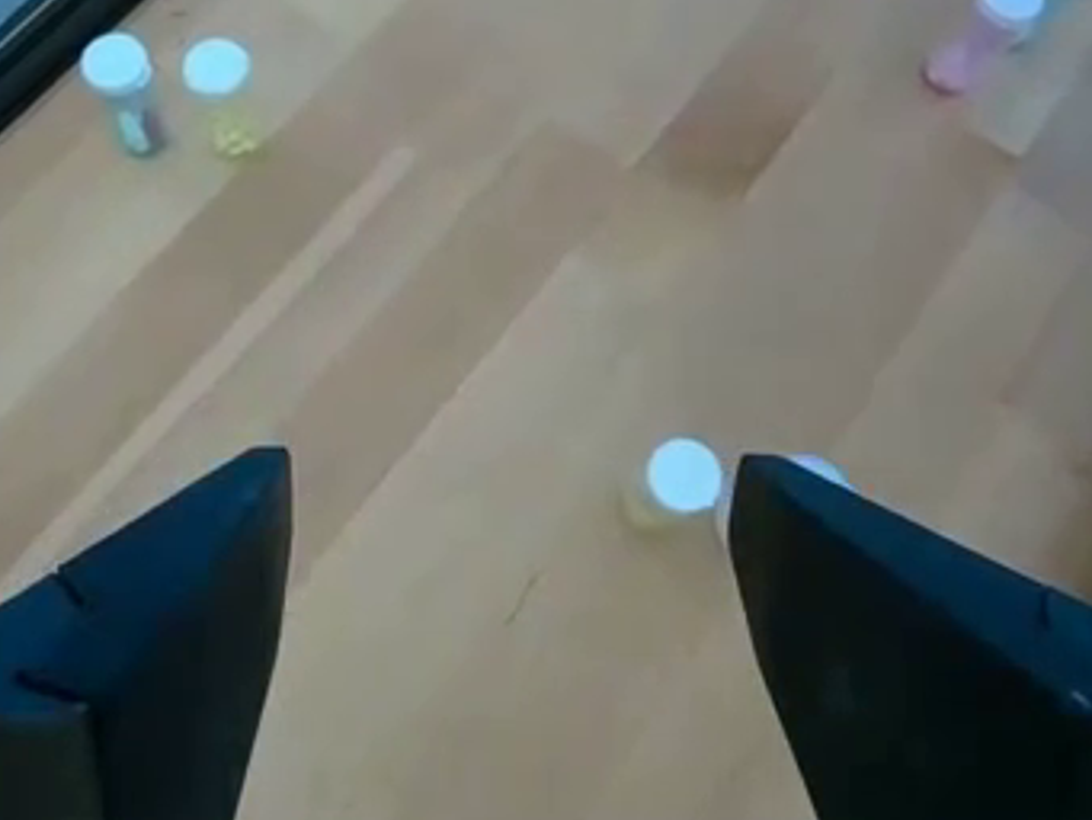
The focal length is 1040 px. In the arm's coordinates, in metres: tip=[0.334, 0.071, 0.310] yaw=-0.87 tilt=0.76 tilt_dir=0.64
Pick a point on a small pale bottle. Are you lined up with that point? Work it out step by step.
Small pale bottle: pixel (216, 59)
Where the gripper would land if it went straight down: (403, 700)
Offset right in the picture ~ -0.083 m
Offset up in the picture ~ 0.246 m
Picture right, in the arm's axes = (cos(yaw), sin(yaw)) = (cos(-0.87), sin(-0.87)) = (0.645, -0.764)
Picture up, in the arm's axes = (-sin(yaw), cos(yaw)) = (0.764, 0.645)
Move = offset right * picture right + offset up * picture up = -0.083 * (0.645, -0.764) + 0.246 * (0.764, 0.645) = (0.134, 0.222) m
Target = tip + move = (0.334, 0.071) + (0.134, 0.222) = (0.468, 0.293) m
Distance to move = sqrt(0.134**2 + 0.222**2) = 0.259 m
Lined up (within 0.02 m)? 0.259 >= 0.02, so no
